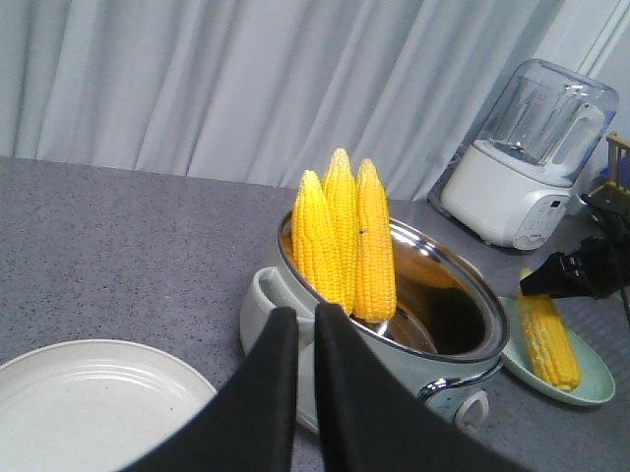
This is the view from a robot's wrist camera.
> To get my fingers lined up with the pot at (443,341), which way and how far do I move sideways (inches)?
6.1 right
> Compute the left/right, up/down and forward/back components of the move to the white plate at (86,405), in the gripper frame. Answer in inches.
6.4 left, 8.0 down and 7.9 forward
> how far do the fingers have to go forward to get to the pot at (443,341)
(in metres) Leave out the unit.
0.333
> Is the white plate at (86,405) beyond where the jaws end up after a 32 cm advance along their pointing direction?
no
